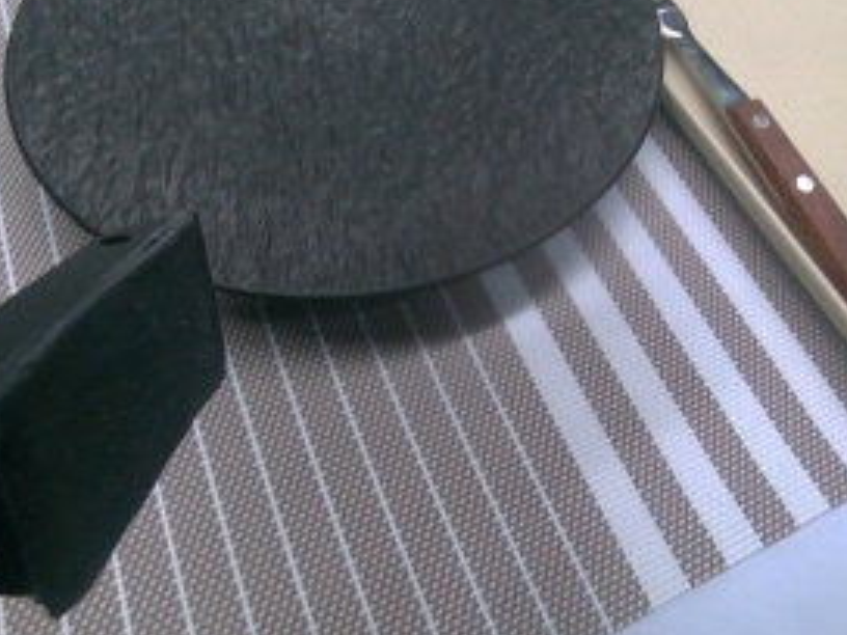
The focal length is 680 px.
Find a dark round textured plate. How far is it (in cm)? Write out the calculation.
Position in the image: (337, 91)
Opposite edges: (10, 112), (652, 112)
Size in the image = 652 - 10 = 642 px
Real size: about 19.4 cm
Depth = focal length * real size / size in the image = 680 * 19.4 / 642 = 20.5 cm
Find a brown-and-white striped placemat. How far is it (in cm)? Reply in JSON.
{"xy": [477, 452], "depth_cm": 18.3}
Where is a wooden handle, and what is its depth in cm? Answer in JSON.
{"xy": [798, 197], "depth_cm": 21.5}
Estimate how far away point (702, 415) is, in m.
0.193
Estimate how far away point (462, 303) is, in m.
0.204
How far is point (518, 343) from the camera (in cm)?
19.9
